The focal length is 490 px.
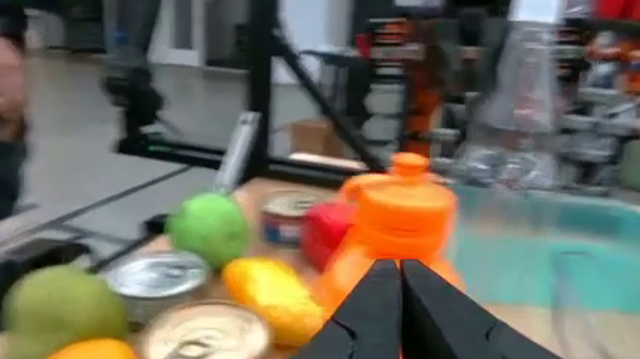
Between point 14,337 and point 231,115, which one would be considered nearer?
point 14,337

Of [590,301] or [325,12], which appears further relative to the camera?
[325,12]

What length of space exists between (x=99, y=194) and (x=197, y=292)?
246.9 cm

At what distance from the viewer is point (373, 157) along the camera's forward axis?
0.753 m

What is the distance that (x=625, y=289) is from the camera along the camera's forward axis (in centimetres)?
47.0

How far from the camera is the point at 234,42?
528.6cm

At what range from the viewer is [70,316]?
32.8 cm

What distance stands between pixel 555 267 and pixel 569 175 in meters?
1.816

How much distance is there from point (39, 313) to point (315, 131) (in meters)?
3.068

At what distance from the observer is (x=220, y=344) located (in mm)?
330

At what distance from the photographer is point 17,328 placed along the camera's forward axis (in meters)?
0.328

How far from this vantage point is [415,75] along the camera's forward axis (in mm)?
429

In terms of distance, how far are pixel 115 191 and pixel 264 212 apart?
7.794 ft

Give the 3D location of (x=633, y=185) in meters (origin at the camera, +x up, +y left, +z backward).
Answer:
(-0.039, -2.119, -3.138)

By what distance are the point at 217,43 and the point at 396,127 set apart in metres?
3.188

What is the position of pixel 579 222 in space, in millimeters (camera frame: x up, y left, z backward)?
(-58, -352, -633)

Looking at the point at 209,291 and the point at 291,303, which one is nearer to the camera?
the point at 291,303

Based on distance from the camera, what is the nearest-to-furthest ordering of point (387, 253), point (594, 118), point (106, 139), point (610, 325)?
point (387, 253), point (610, 325), point (594, 118), point (106, 139)

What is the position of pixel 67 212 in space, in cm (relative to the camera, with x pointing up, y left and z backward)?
(-16.1, 121.8, -240.5)

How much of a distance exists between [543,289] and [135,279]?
1.279 ft

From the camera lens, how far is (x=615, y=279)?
46.8 centimetres

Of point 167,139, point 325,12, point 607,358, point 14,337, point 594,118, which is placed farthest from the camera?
point 325,12

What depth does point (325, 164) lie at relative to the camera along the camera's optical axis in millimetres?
848
